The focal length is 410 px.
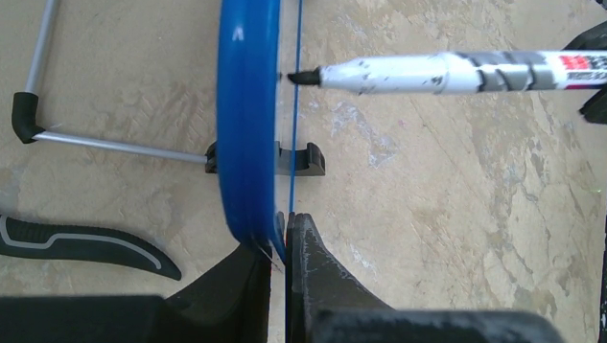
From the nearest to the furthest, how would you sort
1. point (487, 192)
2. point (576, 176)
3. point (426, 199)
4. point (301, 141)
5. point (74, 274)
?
point (74, 274) → point (301, 141) → point (426, 199) → point (487, 192) → point (576, 176)

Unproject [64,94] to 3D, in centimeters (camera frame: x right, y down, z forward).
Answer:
(-13.4, -4.3, 22.9)

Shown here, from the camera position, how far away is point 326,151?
28.6 centimetres

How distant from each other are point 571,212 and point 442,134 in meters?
0.153

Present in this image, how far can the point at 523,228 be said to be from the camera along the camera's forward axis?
341mm

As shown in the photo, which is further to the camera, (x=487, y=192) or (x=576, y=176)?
(x=576, y=176)

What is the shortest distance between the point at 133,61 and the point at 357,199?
16.9 centimetres

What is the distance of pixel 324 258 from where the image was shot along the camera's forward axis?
0.108 meters

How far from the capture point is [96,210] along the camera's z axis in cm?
22.1

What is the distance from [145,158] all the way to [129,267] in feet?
0.200

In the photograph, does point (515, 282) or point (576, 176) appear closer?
point (515, 282)

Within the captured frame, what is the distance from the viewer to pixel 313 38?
30.6cm

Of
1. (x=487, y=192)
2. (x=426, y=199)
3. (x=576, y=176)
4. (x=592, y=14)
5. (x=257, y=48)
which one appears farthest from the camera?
(x=592, y=14)

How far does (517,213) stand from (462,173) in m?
0.063

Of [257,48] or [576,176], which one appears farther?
[576,176]

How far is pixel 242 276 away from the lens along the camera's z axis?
0.304 ft

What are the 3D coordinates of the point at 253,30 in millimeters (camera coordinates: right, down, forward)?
(-9, -25, 72)

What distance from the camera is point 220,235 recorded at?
24.3 cm

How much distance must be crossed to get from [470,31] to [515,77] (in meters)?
0.326

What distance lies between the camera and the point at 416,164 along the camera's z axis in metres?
0.314

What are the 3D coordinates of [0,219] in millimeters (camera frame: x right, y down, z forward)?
(-143, 23, 195)

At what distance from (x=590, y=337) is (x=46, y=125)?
42.7cm

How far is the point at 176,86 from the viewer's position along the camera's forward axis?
255mm
